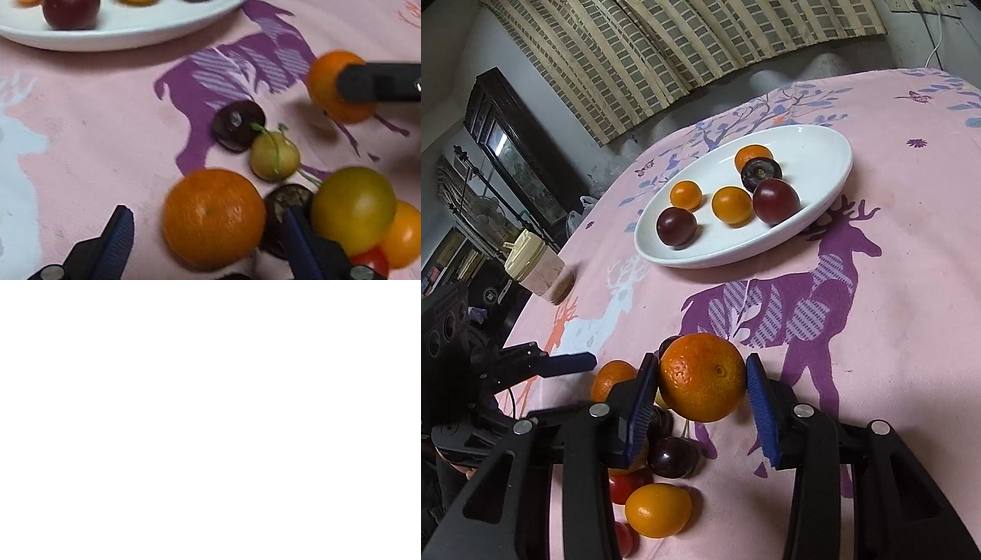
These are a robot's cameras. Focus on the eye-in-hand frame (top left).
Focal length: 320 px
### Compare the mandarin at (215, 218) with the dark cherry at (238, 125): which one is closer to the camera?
the mandarin

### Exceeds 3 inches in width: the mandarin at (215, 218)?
nope

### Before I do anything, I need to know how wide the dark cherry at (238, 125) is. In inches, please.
1.0 inches

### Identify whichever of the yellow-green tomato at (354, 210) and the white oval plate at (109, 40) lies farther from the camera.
the white oval plate

